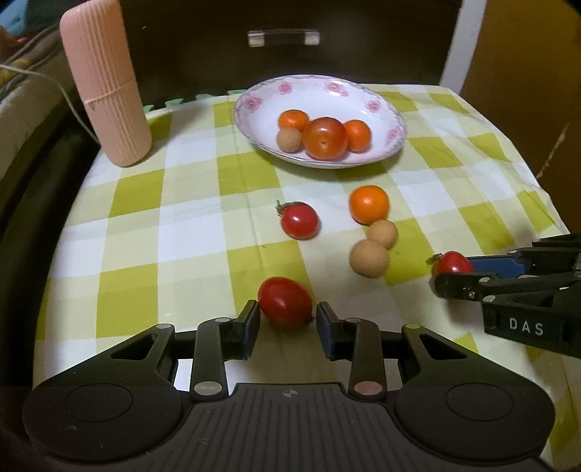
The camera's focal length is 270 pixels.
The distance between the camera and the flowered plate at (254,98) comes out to 0.283 metres.
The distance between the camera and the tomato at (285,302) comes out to 0.147 metres.
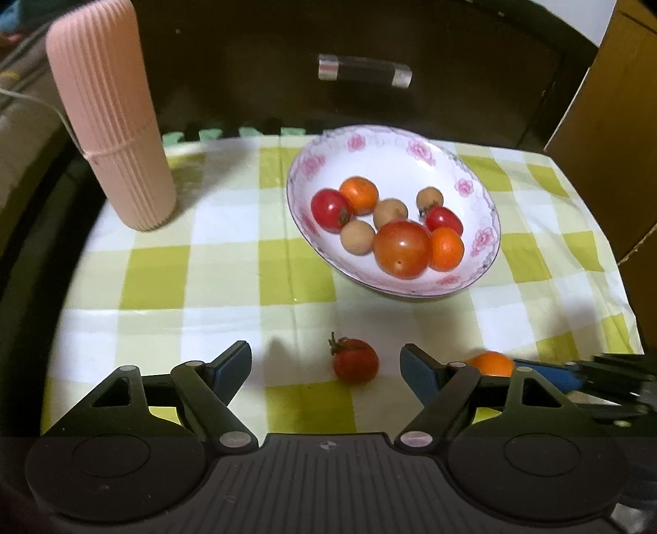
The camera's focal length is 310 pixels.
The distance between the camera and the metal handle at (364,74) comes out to 0.244 metres.
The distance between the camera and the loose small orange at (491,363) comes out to 0.172 metres.
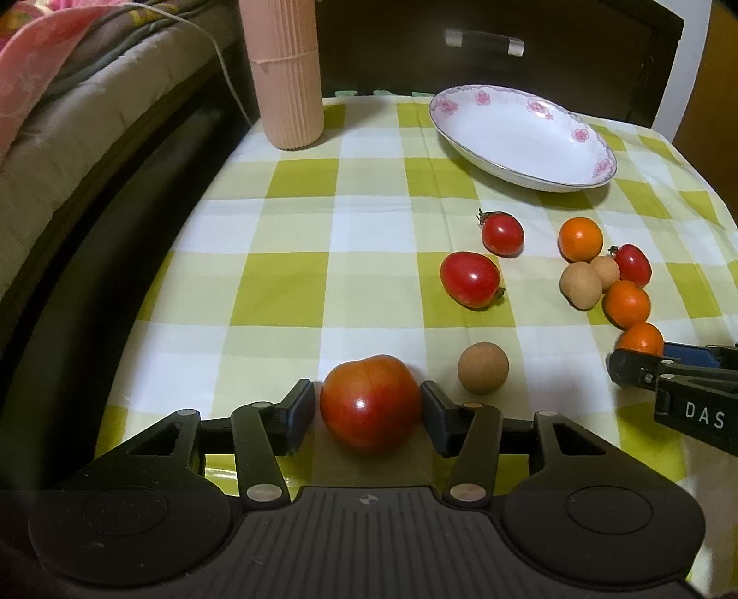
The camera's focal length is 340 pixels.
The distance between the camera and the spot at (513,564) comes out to 0.040 metres.
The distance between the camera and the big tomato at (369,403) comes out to 0.125 metres.
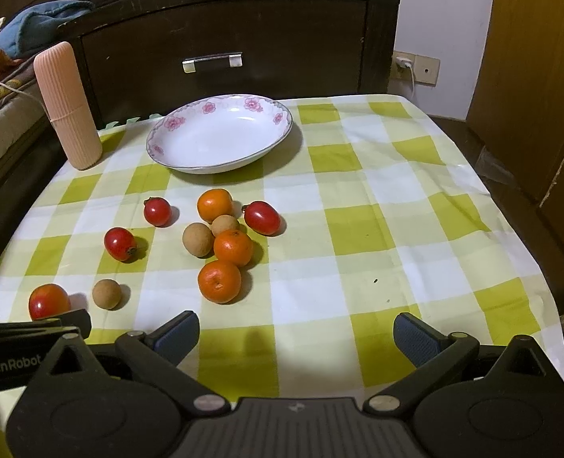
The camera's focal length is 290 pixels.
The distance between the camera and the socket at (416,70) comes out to 0.754 metres.
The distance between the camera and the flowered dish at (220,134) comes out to 0.386 metres.
